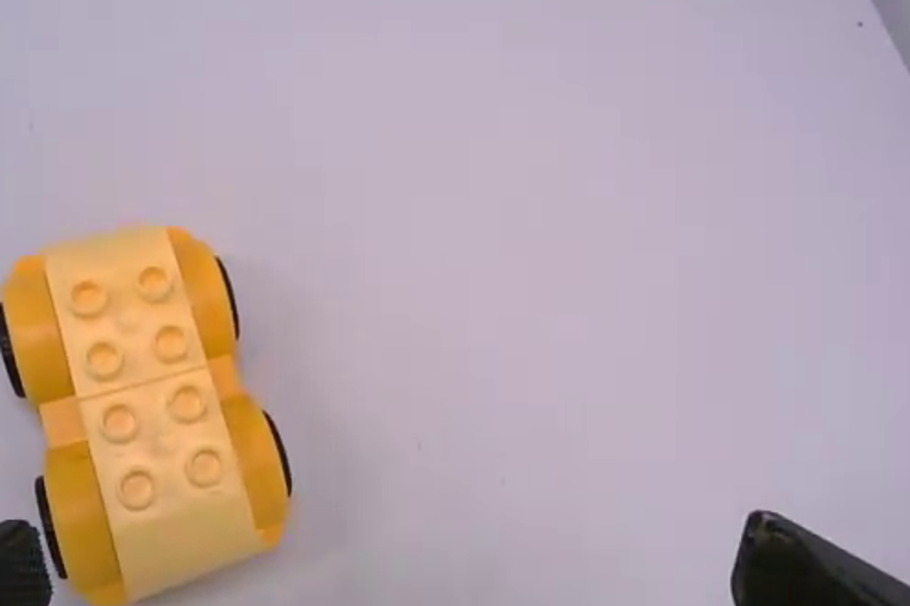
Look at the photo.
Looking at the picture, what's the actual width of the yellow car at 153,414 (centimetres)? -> 5
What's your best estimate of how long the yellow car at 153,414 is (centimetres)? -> 9
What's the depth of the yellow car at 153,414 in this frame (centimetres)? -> 17
